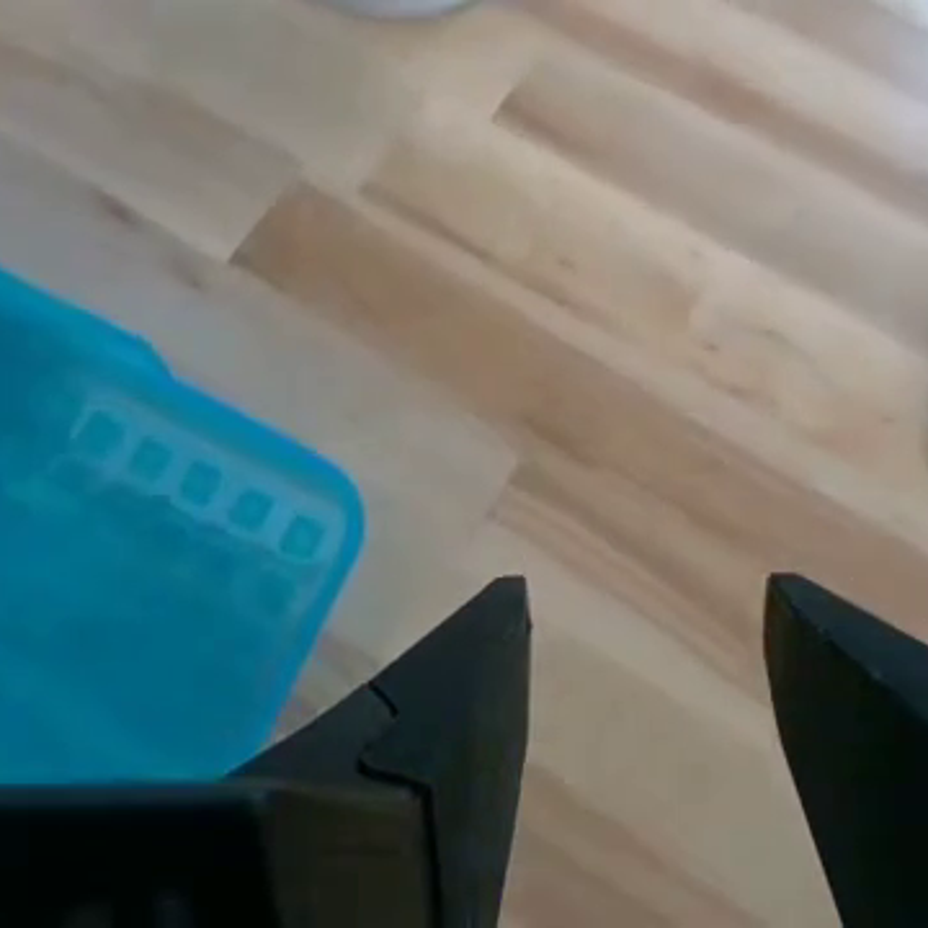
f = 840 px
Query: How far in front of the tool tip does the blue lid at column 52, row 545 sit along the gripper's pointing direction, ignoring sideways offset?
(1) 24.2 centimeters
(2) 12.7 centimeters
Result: (2)
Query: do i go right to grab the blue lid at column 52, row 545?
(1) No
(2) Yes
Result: (1)
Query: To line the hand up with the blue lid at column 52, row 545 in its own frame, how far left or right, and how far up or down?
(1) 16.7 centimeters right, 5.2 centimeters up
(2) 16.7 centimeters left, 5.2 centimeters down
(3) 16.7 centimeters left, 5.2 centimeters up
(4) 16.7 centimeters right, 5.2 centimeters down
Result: (2)
